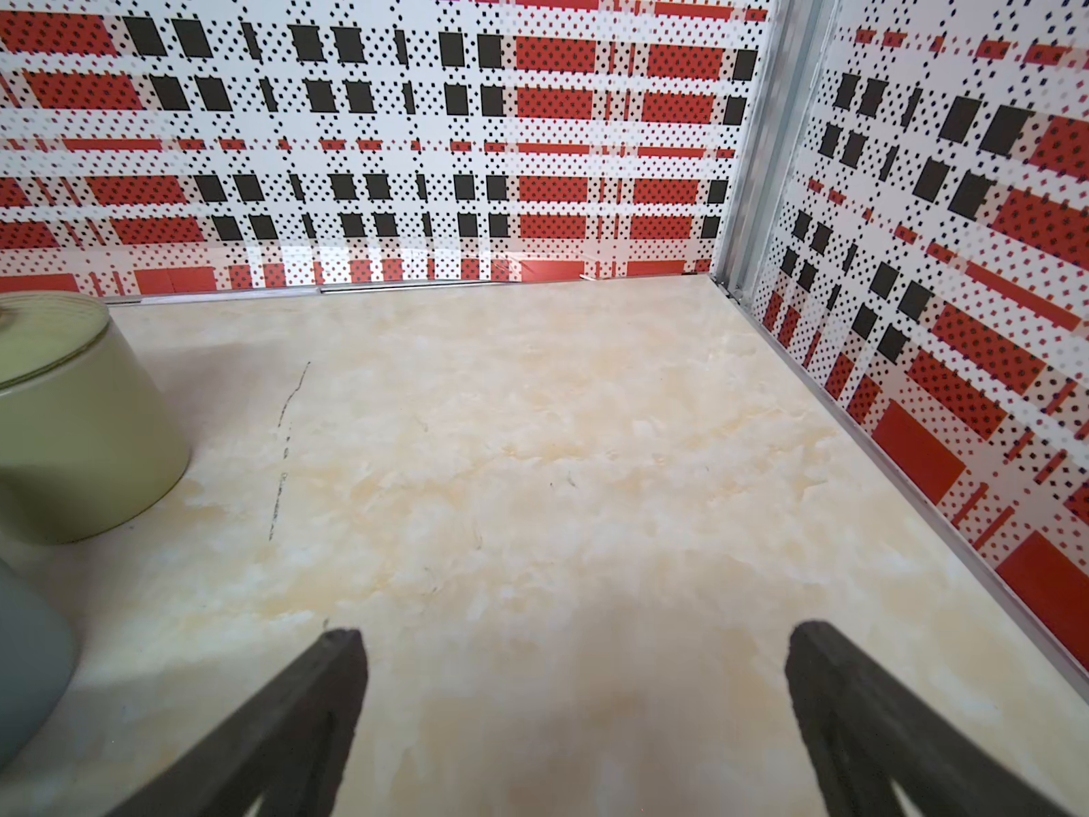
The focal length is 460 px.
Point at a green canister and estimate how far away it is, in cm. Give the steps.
Location: (47, 435)
Opposite edges: (51, 292), (51, 542)
Size in the image = 542 - 292 = 250 px
Actual size: about 11.2 cm
Distance = focal length * actual size / size in the image = 460 * 11.2 / 250 = 20.6 cm
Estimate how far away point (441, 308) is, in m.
0.420
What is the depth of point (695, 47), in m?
0.410
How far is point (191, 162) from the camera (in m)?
0.390
